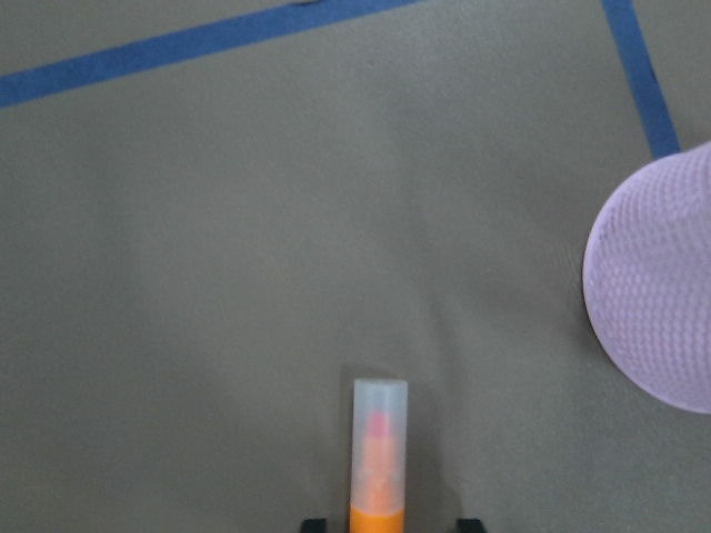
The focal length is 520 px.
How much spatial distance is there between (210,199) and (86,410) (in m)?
0.07

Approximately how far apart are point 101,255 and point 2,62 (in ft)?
0.23

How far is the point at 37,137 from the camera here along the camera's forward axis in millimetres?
161

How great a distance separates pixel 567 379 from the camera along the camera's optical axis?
0.16 meters

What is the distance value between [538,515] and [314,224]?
0.11m

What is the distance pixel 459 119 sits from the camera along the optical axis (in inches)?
6.51

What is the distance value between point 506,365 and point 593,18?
11.7cm

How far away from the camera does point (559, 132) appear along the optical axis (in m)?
0.17

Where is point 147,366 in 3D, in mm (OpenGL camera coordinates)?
(-64, -30, -157)

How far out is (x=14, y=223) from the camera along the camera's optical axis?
15.9 cm

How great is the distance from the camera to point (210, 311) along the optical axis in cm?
15.9

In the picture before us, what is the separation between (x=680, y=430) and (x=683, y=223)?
77mm

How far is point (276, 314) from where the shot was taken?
15.9cm

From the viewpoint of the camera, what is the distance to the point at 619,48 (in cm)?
16.9

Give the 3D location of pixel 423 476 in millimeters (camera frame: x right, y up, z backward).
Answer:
(21, -64, -158)

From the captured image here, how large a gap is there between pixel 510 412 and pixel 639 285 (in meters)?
0.05

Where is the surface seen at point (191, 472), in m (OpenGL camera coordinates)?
(-0.049, -0.062, -0.156)

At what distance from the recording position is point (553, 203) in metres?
0.16
